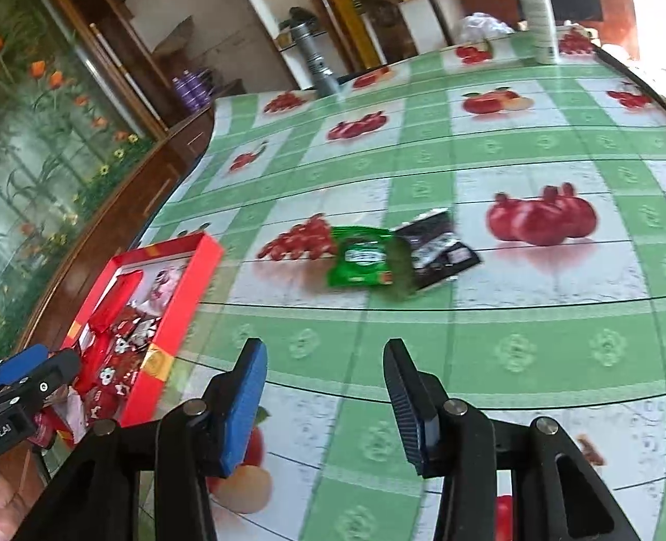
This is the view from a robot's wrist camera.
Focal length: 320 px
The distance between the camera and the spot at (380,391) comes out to 170 millimeters.
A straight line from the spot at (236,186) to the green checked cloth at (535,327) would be 405 millimeters long.
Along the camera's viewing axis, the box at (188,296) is 272 millimeters out.
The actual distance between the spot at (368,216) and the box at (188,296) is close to 178 millimeters.
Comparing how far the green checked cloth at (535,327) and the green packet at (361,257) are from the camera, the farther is the green packet.
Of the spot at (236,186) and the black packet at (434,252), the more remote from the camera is the spot at (236,186).
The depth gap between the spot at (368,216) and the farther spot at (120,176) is 814 millimeters.
